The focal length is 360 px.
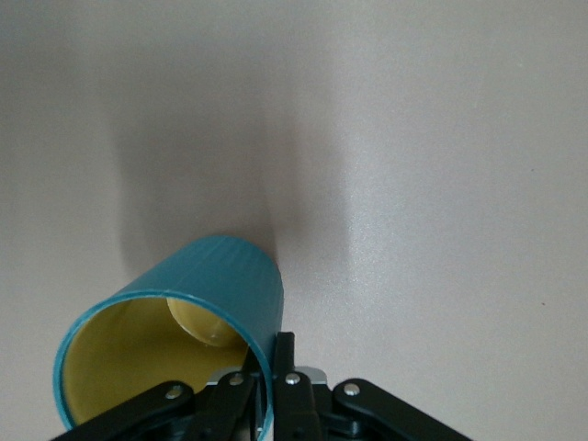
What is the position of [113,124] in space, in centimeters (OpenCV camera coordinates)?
(-10.4, -5.6, 20.1)

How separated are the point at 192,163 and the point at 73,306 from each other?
117mm

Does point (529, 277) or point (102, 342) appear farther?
point (529, 277)

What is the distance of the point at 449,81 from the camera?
0.646 ft

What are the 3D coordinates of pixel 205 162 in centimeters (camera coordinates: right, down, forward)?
(-5.2, -3.4, 20.4)

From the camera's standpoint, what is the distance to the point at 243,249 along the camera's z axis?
194 millimetres

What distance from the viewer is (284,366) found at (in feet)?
0.422

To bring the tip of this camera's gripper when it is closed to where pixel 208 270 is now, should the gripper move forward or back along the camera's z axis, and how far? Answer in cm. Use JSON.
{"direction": "back", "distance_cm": 1.9}

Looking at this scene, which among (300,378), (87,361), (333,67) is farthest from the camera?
(333,67)

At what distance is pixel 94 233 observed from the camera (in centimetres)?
21.2

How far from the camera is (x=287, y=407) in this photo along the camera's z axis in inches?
3.90

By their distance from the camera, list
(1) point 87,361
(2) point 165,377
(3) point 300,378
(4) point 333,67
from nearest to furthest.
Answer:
(3) point 300,378, (1) point 87,361, (2) point 165,377, (4) point 333,67

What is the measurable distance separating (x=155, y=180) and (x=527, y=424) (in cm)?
28.3

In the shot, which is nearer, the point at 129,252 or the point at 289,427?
the point at 289,427

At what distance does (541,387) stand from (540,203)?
4.72 inches

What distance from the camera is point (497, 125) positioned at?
7.90 inches

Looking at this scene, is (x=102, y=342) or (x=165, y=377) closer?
(x=102, y=342)

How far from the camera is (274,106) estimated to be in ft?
0.654

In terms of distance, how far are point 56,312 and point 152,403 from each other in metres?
0.158

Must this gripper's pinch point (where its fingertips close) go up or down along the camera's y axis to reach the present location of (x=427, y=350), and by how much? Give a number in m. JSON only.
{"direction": "down", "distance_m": 0.021}

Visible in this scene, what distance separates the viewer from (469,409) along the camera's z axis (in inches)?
9.05

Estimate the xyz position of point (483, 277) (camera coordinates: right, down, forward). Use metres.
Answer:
(0.114, 0.034, 0.215)

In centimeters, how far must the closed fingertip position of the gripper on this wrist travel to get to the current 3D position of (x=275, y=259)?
6.3

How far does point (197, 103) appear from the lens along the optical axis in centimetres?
19.9

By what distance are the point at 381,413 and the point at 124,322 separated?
0.414 ft

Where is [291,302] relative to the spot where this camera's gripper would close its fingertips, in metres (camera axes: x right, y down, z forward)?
(0.008, -0.010, 0.054)

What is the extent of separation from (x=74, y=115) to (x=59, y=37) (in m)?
0.042
